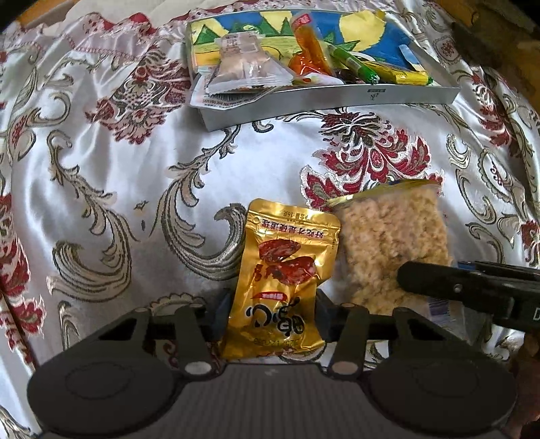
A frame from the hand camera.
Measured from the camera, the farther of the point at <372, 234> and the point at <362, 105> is the point at <362, 105>.
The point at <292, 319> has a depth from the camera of 14 centimeters.
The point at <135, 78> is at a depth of 22 centimeters.
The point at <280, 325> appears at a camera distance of 13 centimeters.
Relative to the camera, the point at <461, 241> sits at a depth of 19 centimeters.
